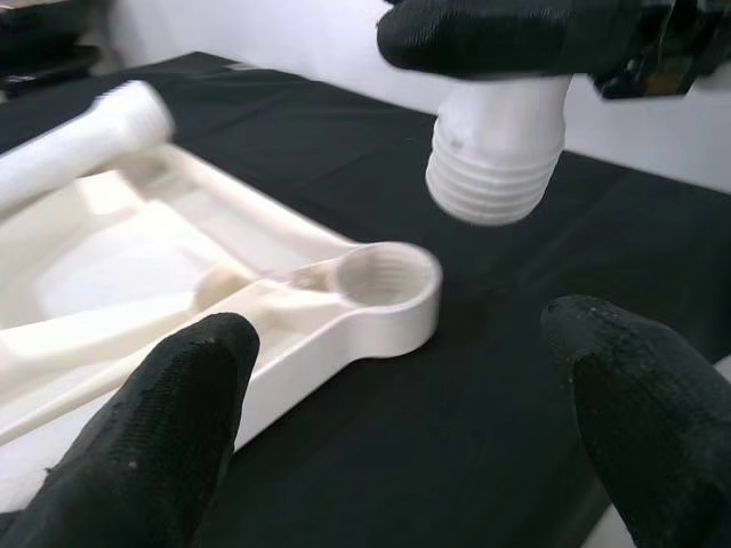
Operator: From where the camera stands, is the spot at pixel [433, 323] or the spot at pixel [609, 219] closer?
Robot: the spot at pixel [433, 323]
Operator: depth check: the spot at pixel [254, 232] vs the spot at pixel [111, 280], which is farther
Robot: the spot at pixel [254, 232]
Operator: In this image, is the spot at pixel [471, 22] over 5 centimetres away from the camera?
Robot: yes
